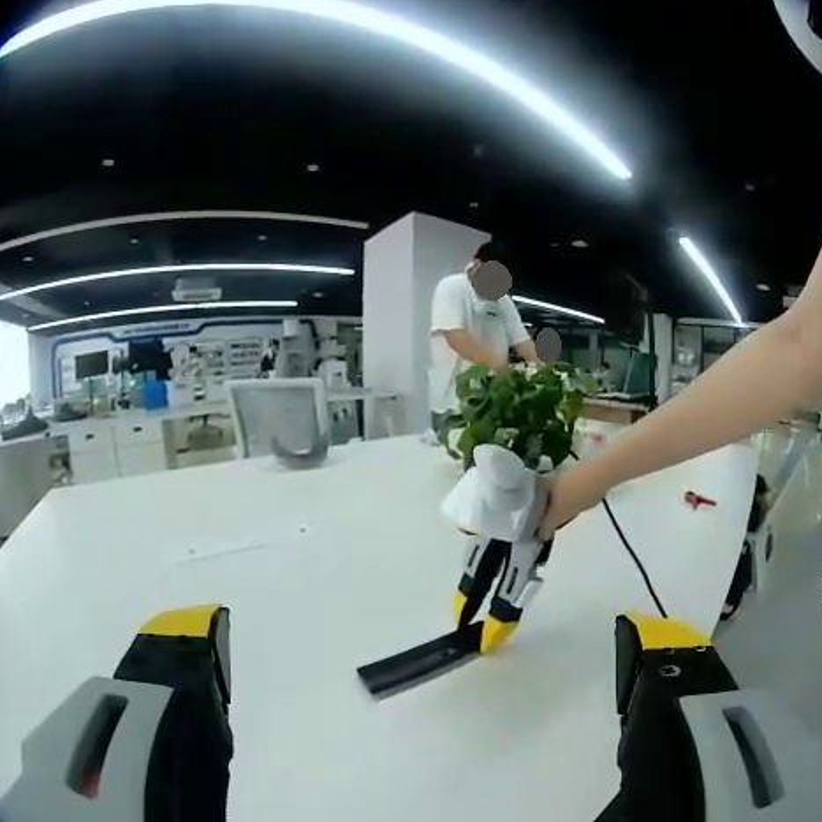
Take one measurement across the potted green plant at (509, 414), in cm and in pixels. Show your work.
Physical size ≈ 28.8 cm
Endpoints: (459, 412), (575, 418)
Size in pixels = √((575 − 459)² + (418 − 412)²) = 116 px
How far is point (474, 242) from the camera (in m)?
3.23
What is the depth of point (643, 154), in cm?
180.2
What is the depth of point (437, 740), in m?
0.22
